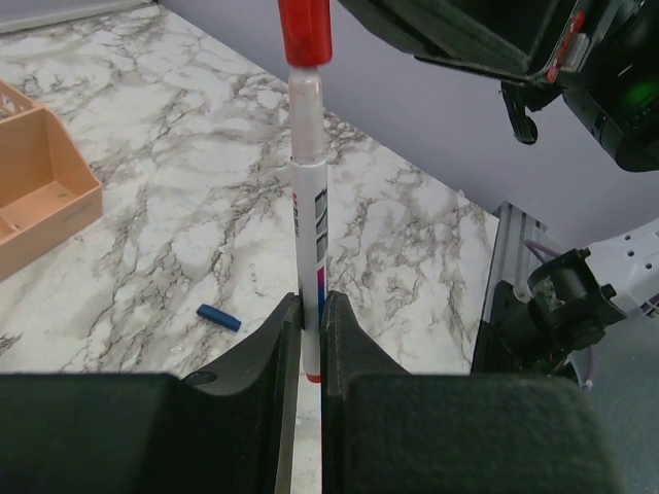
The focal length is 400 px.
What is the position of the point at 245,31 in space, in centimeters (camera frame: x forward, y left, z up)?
(71.2, 15.6, 39.3)

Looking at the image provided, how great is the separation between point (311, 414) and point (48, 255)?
0.274m

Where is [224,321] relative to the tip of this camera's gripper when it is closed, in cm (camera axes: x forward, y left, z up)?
(22.6, 9.3, -4.6)

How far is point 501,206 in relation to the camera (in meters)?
0.725

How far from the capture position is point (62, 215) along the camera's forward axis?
34.9 cm

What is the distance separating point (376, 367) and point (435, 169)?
695 millimetres

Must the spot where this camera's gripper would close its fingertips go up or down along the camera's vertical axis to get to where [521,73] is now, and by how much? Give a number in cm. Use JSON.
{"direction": "up", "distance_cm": 7.2}

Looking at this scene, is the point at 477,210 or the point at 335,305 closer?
the point at 335,305

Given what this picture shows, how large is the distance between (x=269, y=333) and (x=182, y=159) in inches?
17.56

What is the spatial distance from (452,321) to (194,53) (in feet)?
1.885

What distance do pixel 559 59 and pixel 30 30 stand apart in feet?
2.214

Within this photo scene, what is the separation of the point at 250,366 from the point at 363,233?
1.522 feet

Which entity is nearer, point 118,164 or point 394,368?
point 394,368

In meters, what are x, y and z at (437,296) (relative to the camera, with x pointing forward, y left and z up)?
(0.518, -0.133, -0.057)

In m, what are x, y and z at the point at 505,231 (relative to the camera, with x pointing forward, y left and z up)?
(0.675, -0.288, 0.036)

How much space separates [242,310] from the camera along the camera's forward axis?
39.8 centimetres

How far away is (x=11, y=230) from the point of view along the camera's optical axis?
0.320 m

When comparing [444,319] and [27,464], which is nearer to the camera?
[27,464]

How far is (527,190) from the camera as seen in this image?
69.7 centimetres

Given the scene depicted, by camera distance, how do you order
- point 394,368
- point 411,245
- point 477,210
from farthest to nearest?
1. point 477,210
2. point 411,245
3. point 394,368

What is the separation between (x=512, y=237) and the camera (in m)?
0.672

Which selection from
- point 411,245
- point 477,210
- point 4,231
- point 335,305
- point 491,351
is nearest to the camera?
point 335,305

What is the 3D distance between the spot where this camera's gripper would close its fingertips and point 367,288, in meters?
0.334

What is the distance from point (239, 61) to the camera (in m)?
0.686

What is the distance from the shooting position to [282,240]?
1.559 ft

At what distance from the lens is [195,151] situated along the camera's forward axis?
50.9 cm

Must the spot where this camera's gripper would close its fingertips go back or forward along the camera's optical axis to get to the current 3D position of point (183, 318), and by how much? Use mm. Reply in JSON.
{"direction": "forward", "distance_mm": 221}
